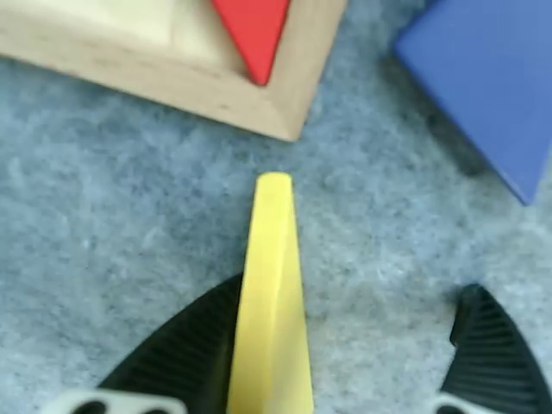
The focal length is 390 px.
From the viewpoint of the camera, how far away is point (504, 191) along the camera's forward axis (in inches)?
3.46

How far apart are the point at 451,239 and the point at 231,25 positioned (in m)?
0.070

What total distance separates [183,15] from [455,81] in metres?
0.051

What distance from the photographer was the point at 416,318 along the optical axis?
0.364 ft

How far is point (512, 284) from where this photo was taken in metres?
0.102

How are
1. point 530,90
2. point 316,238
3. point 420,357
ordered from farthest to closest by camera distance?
point 420,357
point 316,238
point 530,90

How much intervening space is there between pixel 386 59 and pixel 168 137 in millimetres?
49

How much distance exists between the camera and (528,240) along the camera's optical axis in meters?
0.094

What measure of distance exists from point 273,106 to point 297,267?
44mm

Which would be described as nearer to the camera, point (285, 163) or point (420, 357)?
point (285, 163)

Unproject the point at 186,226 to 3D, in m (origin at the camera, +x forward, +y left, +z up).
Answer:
(0.099, 0.026, -0.005)

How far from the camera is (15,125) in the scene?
0.087 meters

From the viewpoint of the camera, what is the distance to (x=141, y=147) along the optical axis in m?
0.088

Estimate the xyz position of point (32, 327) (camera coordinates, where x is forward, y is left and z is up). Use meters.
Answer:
(0.125, 0.081, -0.038)

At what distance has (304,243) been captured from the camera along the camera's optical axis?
0.100 meters

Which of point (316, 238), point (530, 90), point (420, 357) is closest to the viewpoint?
point (530, 90)

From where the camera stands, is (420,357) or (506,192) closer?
(506,192)

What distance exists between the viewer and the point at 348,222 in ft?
0.313

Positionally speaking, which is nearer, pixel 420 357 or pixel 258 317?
pixel 258 317

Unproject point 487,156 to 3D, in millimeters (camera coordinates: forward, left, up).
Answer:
(80, -41, 10)

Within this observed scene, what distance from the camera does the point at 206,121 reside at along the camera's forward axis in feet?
0.276

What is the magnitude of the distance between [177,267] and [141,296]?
0.055ft
